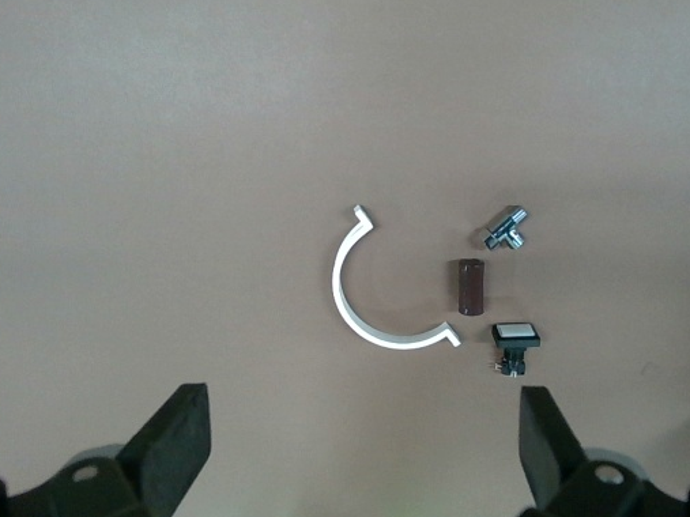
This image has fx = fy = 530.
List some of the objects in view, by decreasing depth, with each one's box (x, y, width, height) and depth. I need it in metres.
- white curved plastic hook: [332, 205, 129, 145], 0.620 m
- dark brown cylinder: [459, 258, 25, 58], 0.600 m
- metal pipe fitting: [480, 205, 48, 45], 0.596 m

